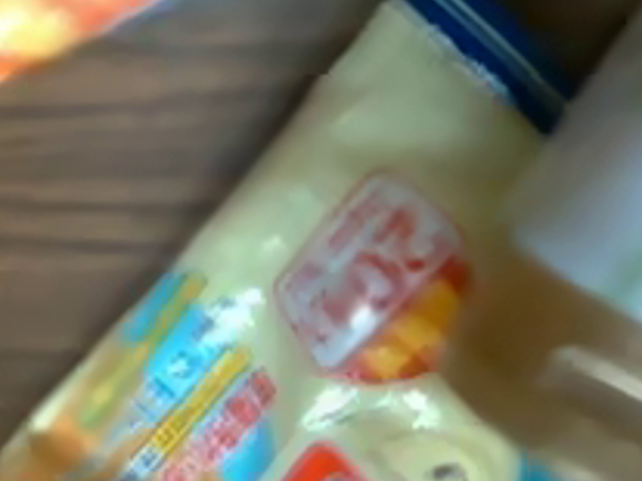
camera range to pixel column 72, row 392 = 22.9 centimetres
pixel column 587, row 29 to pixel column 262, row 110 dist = 6.2 centimetres
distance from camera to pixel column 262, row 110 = 20.9 centimetres
